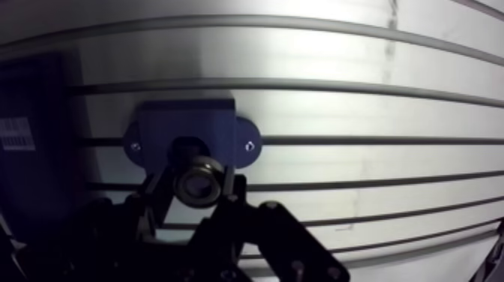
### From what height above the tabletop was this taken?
The lens's height over the tabletop is 220 millimeters.

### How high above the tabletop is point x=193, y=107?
Point x=193, y=107 is 18 millimeters above the tabletop.

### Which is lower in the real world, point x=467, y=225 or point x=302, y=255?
The one that's lower is point x=467, y=225.

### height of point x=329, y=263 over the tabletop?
Relative to the tabletop, the height of point x=329, y=263 is 160 millimeters.

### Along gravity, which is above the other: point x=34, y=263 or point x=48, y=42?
Of point x=34, y=263 and point x=48, y=42, point x=34, y=263 is higher.

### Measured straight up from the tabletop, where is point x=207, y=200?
Measured up from the tabletop, point x=207, y=200 is at 78 millimeters.

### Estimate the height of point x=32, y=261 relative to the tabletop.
Relative to the tabletop, the height of point x=32, y=261 is 162 millimeters.

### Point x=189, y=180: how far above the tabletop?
Point x=189, y=180 is 73 millimeters above the tabletop.

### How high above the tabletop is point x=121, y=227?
Point x=121, y=227 is 141 millimeters above the tabletop.

